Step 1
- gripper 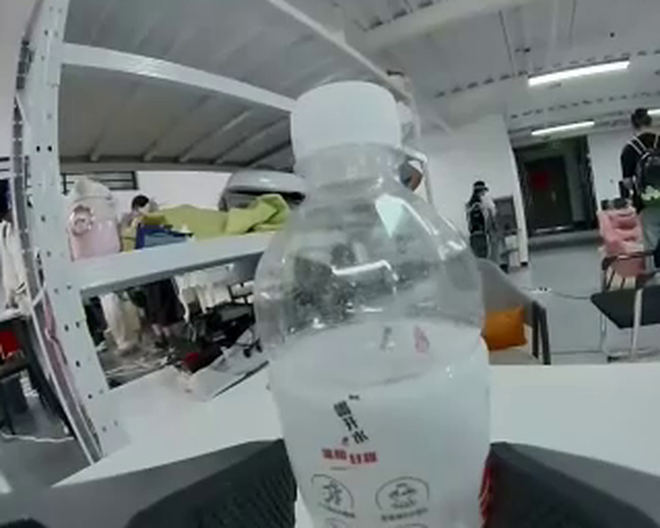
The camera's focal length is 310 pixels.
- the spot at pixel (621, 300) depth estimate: 4 feet
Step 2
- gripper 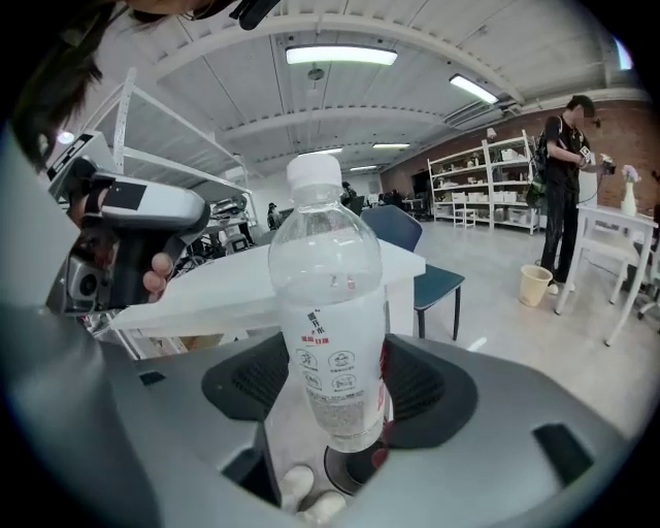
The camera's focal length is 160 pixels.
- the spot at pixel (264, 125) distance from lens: 7 feet
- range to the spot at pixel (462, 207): 11 feet
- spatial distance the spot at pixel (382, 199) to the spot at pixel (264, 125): 14 feet
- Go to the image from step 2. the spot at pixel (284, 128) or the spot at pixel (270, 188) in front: The spot at pixel (284, 128)
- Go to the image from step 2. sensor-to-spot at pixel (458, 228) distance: 10 feet
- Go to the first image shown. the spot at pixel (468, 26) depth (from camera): 8 feet
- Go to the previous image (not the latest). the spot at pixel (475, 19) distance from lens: 8 feet
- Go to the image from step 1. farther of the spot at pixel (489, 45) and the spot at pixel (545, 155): The spot at pixel (545, 155)
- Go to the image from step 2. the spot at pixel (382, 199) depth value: 17 feet
